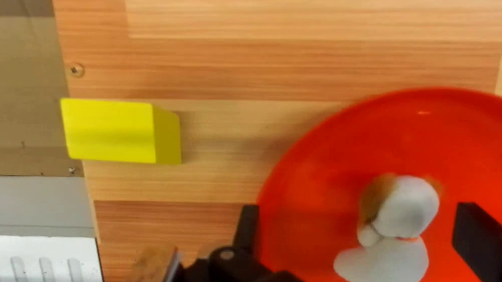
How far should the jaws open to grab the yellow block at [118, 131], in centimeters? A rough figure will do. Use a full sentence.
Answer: Edge to edge, the yellow block at [118, 131] spans 3 cm.
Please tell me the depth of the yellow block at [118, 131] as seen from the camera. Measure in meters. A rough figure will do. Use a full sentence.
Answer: The yellow block at [118, 131] has a depth from the camera of 0.18 m.
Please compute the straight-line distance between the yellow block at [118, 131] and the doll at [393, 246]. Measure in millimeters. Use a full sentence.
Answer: The segment joining the yellow block at [118, 131] and the doll at [393, 246] has a length of 151 mm.
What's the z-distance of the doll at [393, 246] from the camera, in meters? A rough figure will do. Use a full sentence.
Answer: The doll at [393, 246] appears at a camera distance of 0.20 m.
